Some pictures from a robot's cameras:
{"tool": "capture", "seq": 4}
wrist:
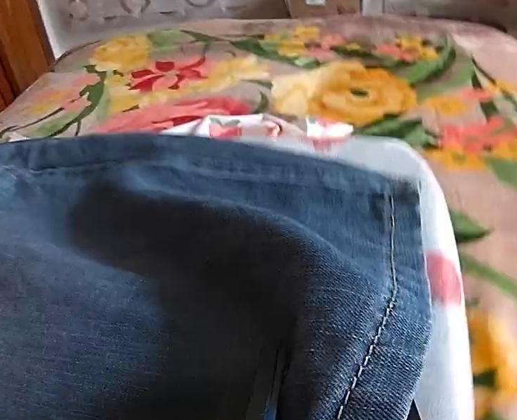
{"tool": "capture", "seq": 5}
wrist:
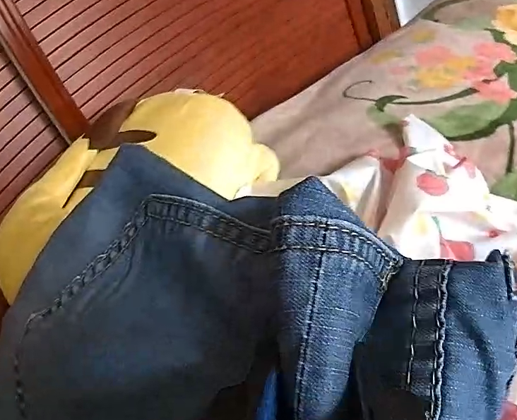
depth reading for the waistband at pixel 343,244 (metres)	0.11
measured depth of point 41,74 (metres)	0.56
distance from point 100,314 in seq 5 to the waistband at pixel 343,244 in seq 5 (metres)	0.10
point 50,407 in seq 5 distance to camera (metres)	0.14
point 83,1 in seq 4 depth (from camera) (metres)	1.99
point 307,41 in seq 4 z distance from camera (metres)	1.10
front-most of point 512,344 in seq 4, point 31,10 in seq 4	point 512,344 in seq 4
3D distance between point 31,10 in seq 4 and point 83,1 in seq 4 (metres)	0.28
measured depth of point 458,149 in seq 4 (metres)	0.69
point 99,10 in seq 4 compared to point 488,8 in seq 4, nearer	point 488,8 in seq 4
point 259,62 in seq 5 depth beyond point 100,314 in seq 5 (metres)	0.67
